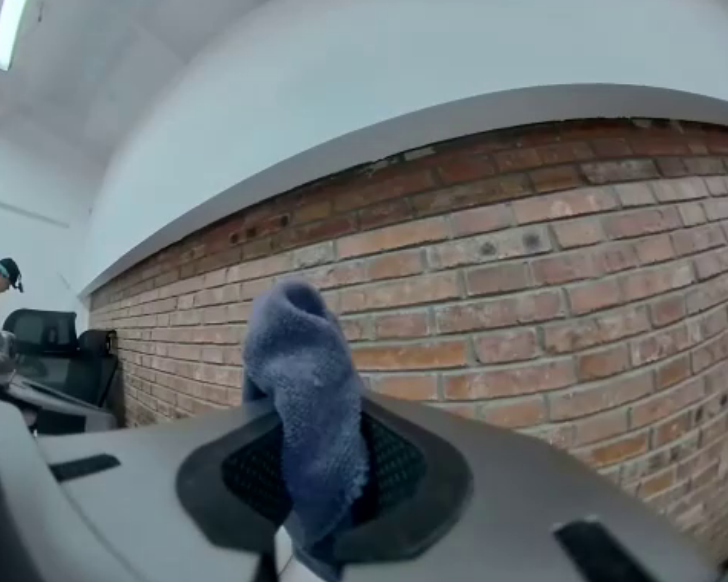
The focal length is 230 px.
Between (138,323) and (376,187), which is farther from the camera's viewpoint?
(138,323)

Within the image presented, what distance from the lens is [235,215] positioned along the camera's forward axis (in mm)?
648

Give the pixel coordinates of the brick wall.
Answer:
(572, 270)

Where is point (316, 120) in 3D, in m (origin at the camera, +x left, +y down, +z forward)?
(0.092, -0.359, 0.409)

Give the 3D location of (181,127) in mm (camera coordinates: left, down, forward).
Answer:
(776, -712, 686)

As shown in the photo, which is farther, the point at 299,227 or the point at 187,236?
the point at 187,236

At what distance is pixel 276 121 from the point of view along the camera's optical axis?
0.453 meters

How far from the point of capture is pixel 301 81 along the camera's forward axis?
0.453 meters

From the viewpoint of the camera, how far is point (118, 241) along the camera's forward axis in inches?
30.47

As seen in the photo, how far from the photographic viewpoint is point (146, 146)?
0.831m

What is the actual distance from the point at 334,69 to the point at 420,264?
51.1 centimetres

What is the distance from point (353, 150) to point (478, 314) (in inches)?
15.55

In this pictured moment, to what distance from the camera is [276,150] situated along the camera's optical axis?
17.02 inches

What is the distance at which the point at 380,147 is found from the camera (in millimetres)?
424

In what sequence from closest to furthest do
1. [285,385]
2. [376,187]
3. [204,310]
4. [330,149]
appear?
[285,385], [330,149], [376,187], [204,310]

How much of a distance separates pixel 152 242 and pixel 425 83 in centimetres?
99.1

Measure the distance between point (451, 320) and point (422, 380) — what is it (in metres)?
0.120

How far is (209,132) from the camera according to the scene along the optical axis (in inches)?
22.48
